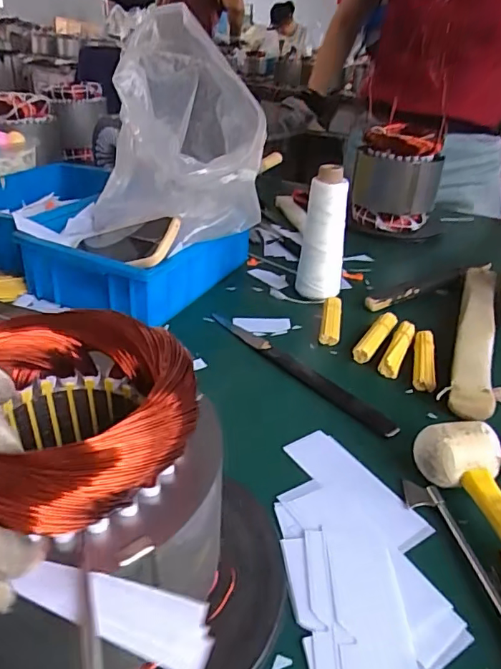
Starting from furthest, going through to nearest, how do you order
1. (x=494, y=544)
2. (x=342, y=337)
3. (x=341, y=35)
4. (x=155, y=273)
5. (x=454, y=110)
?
(x=341, y=35) → (x=454, y=110) → (x=342, y=337) → (x=155, y=273) → (x=494, y=544)

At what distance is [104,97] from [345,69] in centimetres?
63.0

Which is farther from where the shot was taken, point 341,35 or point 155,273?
point 341,35

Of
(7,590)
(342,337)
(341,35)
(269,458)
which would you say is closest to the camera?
(7,590)

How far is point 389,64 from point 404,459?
774mm

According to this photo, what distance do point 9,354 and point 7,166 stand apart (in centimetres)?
70.9

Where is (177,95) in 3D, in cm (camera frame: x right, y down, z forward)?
(-9.5, -30.8, 66.4)

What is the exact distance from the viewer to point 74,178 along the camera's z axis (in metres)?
0.882

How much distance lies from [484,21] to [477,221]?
36.5 cm

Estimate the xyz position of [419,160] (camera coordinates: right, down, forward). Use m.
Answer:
(0.287, -0.295, 0.875)

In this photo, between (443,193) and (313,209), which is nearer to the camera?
(313,209)

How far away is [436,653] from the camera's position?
30.8 centimetres

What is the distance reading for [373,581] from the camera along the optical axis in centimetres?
34.4

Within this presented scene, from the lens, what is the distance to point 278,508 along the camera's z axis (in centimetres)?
39.4

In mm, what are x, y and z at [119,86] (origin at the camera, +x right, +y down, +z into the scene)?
(-135, -255, 529)

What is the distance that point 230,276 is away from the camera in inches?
30.14

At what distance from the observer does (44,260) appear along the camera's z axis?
0.607 metres

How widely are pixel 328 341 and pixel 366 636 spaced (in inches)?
13.32

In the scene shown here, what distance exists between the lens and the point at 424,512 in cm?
39.9

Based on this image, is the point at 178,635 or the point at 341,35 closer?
the point at 178,635

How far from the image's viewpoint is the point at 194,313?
0.648 meters

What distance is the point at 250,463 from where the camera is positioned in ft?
1.414

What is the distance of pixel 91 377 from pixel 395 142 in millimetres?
756
